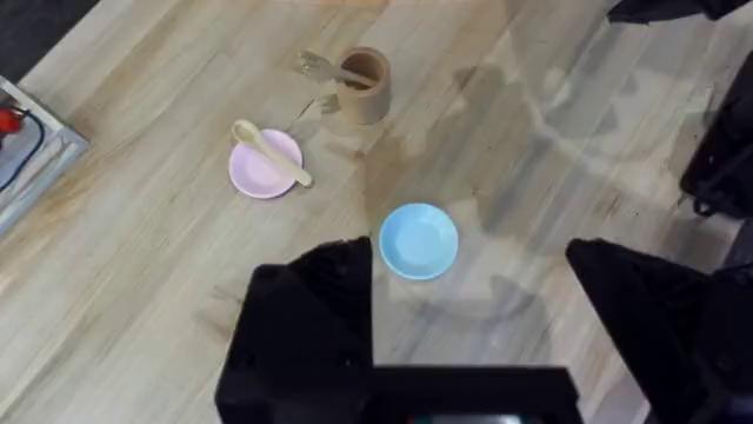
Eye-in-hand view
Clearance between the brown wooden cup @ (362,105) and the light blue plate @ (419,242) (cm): 9.9
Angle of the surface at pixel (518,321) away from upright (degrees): 90
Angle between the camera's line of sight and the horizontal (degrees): 73
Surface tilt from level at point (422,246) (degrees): 1
